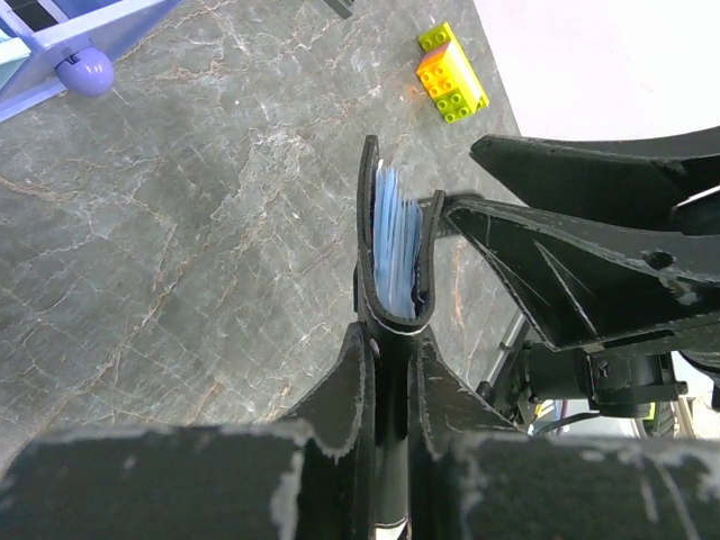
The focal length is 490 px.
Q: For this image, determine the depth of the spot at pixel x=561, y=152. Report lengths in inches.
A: 7.8 in.
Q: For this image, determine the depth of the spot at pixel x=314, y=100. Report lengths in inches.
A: 13.7 in.
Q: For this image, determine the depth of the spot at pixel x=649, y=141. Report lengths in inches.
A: 7.7 in.
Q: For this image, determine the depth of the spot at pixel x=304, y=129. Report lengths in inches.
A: 13.1 in.
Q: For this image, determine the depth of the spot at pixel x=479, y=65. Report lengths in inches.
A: 23.5 in.
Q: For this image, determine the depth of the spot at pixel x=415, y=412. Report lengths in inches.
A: 3.2 in.
